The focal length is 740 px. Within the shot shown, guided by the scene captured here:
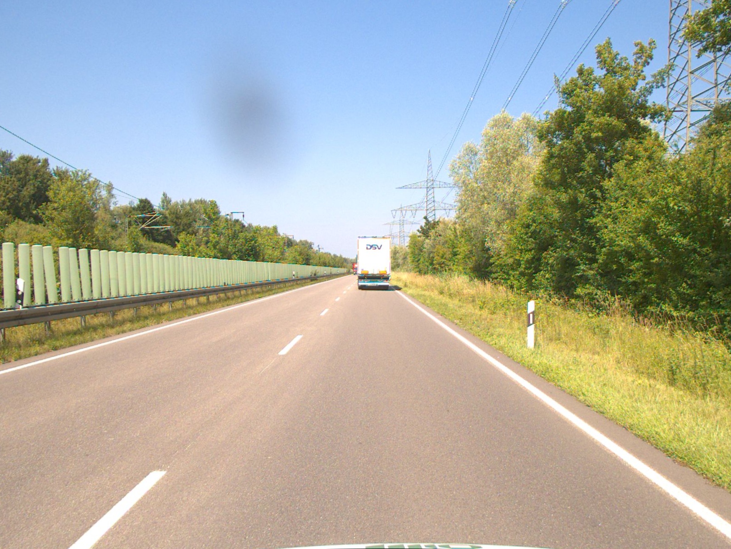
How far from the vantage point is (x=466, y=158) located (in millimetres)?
44336

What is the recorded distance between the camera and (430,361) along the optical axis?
41.6 ft

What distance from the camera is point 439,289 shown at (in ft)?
154

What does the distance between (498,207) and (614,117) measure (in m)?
19.6

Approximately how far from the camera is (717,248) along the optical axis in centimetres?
1768

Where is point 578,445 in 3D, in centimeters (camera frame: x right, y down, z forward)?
(194, 148, 667)

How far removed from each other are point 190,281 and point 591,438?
23.7 m

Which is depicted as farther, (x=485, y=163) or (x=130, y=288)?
(x=485, y=163)

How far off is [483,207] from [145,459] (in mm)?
39019

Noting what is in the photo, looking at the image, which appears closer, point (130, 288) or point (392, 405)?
point (392, 405)

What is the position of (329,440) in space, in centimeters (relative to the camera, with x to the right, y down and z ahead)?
(-33, 145, 679)

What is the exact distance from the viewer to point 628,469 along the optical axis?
5846mm

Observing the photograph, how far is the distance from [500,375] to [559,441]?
418 cm

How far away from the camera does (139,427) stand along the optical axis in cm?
737

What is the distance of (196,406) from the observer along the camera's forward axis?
8.46 meters

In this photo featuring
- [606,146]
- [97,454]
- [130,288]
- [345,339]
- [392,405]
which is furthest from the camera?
[606,146]

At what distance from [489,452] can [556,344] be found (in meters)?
10.0

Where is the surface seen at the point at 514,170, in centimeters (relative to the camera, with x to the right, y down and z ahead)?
(885, -589, 4354)

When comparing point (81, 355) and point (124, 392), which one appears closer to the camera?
point (124, 392)

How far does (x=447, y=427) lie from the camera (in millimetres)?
7322

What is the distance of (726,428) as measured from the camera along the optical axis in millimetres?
7033

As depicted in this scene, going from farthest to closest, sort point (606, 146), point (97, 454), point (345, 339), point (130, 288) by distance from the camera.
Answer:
point (606, 146) > point (130, 288) > point (345, 339) > point (97, 454)

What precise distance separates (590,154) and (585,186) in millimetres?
1246
